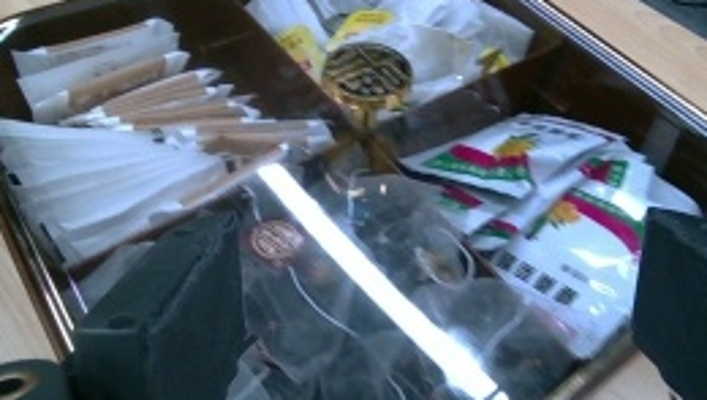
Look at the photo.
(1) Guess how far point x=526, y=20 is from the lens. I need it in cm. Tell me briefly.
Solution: About 30.0 cm.
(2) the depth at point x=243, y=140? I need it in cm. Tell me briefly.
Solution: Maybe 23.3 cm.
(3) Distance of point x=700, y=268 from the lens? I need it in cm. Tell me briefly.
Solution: About 7.9 cm.
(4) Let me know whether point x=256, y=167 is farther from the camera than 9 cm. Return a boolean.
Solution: True
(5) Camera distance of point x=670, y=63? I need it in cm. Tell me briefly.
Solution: 37.0 cm or so.
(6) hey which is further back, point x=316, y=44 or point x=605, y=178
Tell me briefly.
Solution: point x=316, y=44
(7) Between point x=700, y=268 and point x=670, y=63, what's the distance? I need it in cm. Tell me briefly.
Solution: Best guess: 34.5 cm.
